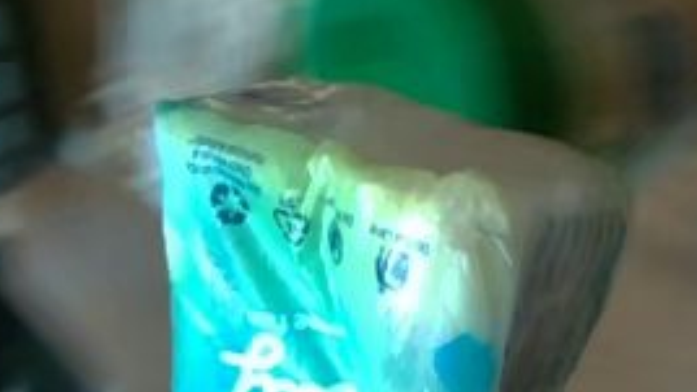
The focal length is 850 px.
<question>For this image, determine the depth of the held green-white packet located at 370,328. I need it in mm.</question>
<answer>about 84 mm</answer>
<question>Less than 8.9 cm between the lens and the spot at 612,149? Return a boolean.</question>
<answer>false</answer>
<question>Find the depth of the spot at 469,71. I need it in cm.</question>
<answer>about 14.4 cm</answer>
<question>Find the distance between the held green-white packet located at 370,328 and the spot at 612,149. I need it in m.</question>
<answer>about 0.099 m</answer>
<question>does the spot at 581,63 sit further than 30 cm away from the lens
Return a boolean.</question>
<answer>false</answer>
